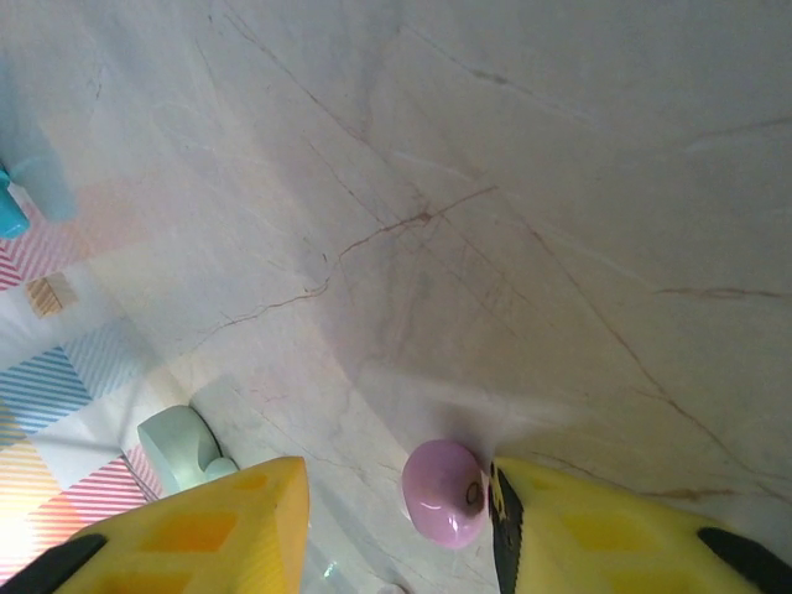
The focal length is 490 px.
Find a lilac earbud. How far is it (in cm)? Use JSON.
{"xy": [443, 488], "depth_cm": 9.1}
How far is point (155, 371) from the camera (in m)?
0.267
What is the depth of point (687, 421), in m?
0.061
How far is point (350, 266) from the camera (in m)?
0.096
